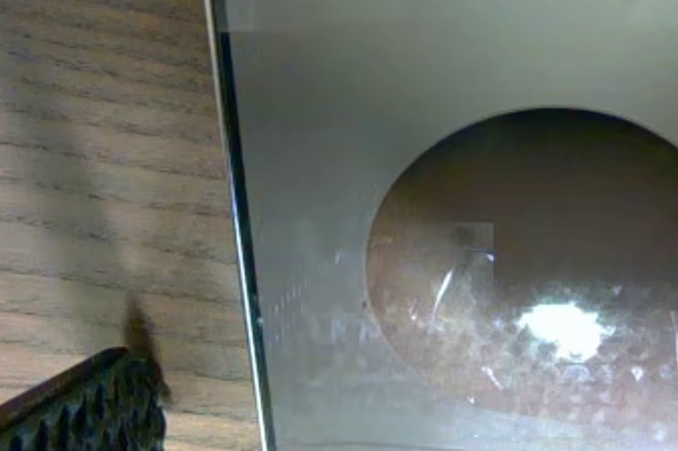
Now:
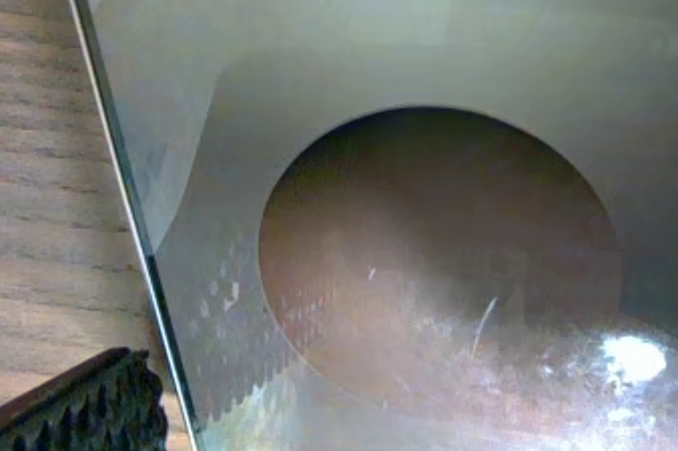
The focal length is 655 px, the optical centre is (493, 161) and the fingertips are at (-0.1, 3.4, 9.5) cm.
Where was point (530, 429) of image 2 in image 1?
[613, 427]
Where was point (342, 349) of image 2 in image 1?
[437, 343]
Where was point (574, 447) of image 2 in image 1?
[654, 445]
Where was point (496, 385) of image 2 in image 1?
[588, 384]
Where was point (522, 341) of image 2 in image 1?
[622, 342]
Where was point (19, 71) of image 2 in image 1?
[110, 40]
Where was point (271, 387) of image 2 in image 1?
[353, 380]
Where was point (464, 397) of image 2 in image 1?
[553, 395]
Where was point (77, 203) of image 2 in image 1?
[156, 183]
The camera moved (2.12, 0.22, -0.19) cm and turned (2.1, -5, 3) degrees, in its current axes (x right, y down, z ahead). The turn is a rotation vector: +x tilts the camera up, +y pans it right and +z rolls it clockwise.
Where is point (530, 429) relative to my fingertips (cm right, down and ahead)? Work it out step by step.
In image 1: (613, 427)
Lens distortion: small
Without the rotation = (613, 427) rotated by (-2.1, 5, -3) degrees = (691, 453)
Parallax in x = 691 - 530 = 161 px
Pixels from centre = 691 - 493 = 198 px
Depth = (focal length * move right - pixels from centre * move ahead) / parallax = (655 * 2.12 - 198 * (-0.19)) / 161 = (1388.6 - (-37.62)) / 161 = 1426.22 / 161 = 8.9 cm
Right of the camera = (x - centre x) * depth / focal length = (530 - 493) * 8.9 / 655 = 0.5 cm
Down from the camera = (y - centre y) * depth / focal length = (429 - 161) * 8.9 / 655 = 3.6 cm
From the fingertips = (right, down, depth) - fingertips = (0.5, 3.6, 8.9) - (-0.1, 3.4, 9.5) = (0.6, 0.2, -0.6) cm
Between the fingers? yes
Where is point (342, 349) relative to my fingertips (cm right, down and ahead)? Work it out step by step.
In image 1: (437, 343)
Lens distortion: small
Without the rotation = (437, 343) rotated by (-2.1, 5, -3) degrees = (504, 370)
Parallax in x = 504 - 342 = 162 px
Pixels from centre = 504 - 493 = 11 px
Depth = (focal length * move right - pixels from centre * move ahead) / parallax = (655 * 2.12 - 11 * (-0.19)) / 162 = (1388.6 - (-2.09)) / 162 = 1390.69 / 162 = 8.6 cm
Right of the camera = (x - centre x) * depth / focal length = (342 - 493) * 8.6 / 655 = -2.0 cm
Down from the camera = (y - centre y) * depth / focal length = (349 - 161) * 8.6 / 655 = 2.5 cm
From the fingertips = (right, down, depth) - fingertips = (-2.0, 2.5, 8.6) - (-0.1, 3.4, 9.5) = (-1.9, -0.9, -0.9) cm
Between the fingers? maybe
